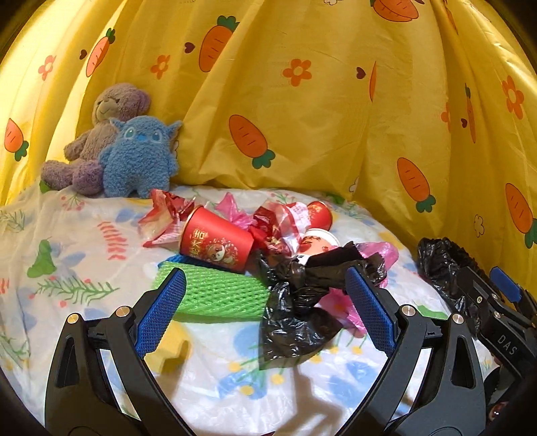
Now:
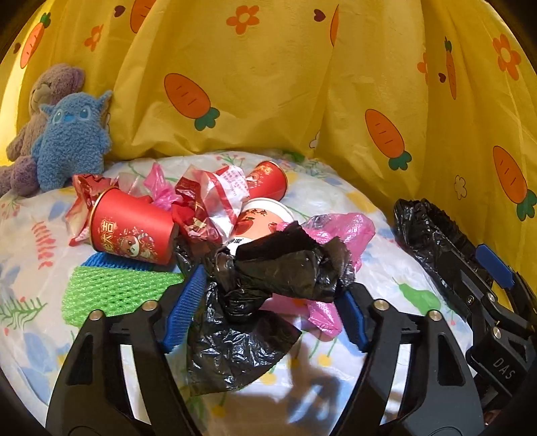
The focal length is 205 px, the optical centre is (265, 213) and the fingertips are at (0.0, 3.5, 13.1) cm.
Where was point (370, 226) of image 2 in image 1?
[395, 251]
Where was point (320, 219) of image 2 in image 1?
[359, 246]
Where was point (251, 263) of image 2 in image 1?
[318, 268]
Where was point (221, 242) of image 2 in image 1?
[290, 255]
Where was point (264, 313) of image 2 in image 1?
[317, 309]
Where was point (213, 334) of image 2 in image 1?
[282, 319]
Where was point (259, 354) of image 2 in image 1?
[314, 336]
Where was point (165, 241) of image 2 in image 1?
[247, 252]
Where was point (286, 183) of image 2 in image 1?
[331, 221]
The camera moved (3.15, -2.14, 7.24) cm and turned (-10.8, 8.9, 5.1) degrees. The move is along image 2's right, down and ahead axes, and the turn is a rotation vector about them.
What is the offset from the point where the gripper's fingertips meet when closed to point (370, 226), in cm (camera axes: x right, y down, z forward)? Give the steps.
Match in image 1: (395, 251)
Lens distortion: too large to triangulate
Depth by eye: about 16.0 cm
Right of the camera: about 9.0 cm
Down from the camera: about 1.1 cm
From the fingertips = (right, down, depth) - fingertips = (9.0, 1.1, 16.0) - (0.0, 3.5, 13.1) = (9.0, -2.4, 2.9) cm
Between the fingers? no
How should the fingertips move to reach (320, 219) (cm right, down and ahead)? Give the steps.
Match in image 1: (359, 246)
Lens distortion: small
With the camera's turn undone = (359, 246) rotated by (10.8, -8.9, -5.1) degrees = (323, 200)
Disparity in y = 200 - 219 = -19 px
Pixels from centre = 200 - 213 = -13 px
Depth = (focal length * move down - pixels from centre * move ahead) / disparity = (205 * (-2.14) - (-13) * 7.24) / (-19) = (-438.7 - (-94.12)) / (-19) = -344.58 / (-19) = 18.1 cm
Right of the camera = (x - centre x) * depth / focal length = (320 - 265) * 18.1 / 205 = 4.9 cm
Down from the camera = (y - centre y) * depth / focal length = (219 - 213) * 18.1 / 205 = 0.5 cm
From the fingertips = (right, down, depth) - fingertips = (4.9, 0.5, 18.1) - (0.0, 3.5, 13.1) = (4.9, -3.0, 5.0) cm
Between the fingers? no
